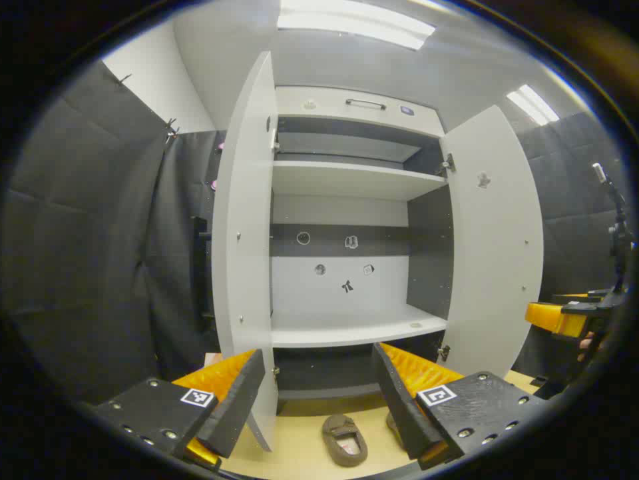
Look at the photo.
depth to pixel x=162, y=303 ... 737 mm.
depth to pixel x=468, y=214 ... 429 mm.
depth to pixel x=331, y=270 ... 665 mm.
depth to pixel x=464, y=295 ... 415 mm.
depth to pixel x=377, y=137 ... 597 mm.
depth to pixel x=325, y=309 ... 657 mm.
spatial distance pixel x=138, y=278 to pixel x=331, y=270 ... 884 mm.
